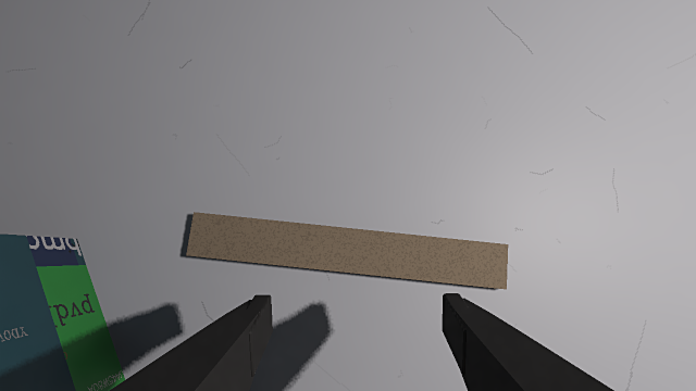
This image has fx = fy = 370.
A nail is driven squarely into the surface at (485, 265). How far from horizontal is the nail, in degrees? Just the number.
90
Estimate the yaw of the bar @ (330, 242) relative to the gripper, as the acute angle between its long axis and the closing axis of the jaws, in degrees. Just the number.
6
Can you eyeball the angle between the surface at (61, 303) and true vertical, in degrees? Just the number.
0
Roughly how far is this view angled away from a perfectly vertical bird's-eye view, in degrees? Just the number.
9
